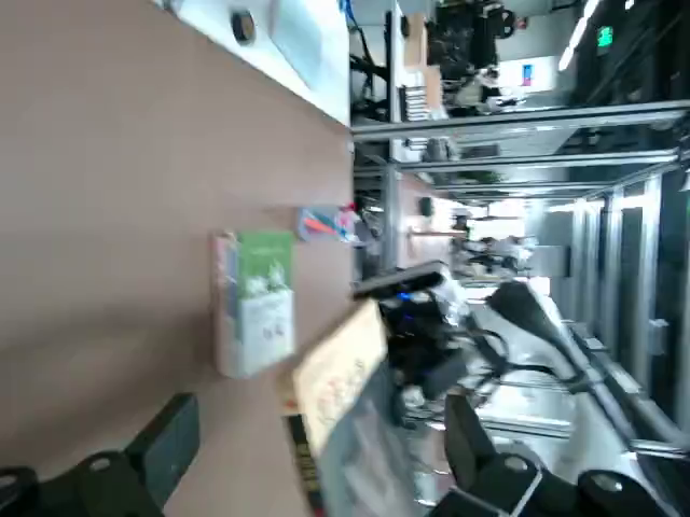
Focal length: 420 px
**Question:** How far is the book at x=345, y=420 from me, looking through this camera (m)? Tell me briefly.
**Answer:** Seen from the camera, the book at x=345, y=420 lies at a depth of 0.301 meters.

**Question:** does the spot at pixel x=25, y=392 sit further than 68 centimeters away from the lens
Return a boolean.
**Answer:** false

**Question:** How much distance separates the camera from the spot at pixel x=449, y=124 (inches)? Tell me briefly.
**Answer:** In this image, the depth of the spot at pixel x=449, y=124 is roughly 44.8 inches.

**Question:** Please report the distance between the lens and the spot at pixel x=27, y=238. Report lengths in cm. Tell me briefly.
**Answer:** Measured from the camera, the spot at pixel x=27, y=238 is 39.3 centimeters away.

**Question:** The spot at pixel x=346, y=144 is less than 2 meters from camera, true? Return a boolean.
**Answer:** true

